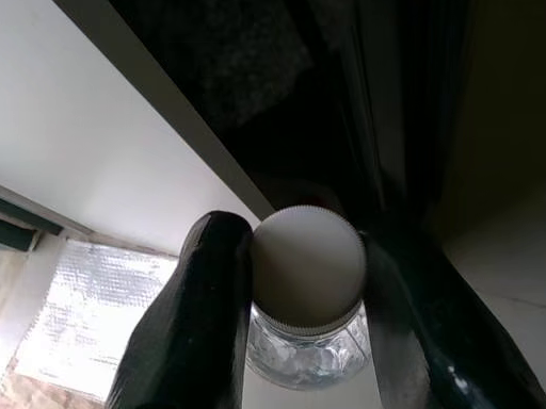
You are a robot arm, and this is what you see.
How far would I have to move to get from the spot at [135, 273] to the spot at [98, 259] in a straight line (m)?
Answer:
The spot at [98, 259] lies at a distance from the spot at [135, 273] of about 0.107 m.
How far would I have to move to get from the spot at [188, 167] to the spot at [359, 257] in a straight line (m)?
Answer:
The spot at [359, 257] lies at a distance from the spot at [188, 167] of about 0.274 m.
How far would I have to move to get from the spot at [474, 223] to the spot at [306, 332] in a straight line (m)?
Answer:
The spot at [306, 332] lies at a distance from the spot at [474, 223] of about 0.826 m.
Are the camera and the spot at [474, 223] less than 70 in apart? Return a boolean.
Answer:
True
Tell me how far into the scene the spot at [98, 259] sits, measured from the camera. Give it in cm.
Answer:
In this image, the depth of the spot at [98, 259] is roughly 91.8 cm.
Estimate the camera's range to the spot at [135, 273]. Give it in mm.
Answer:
The estimated depth of the spot at [135, 273] from the camera is 872 mm.
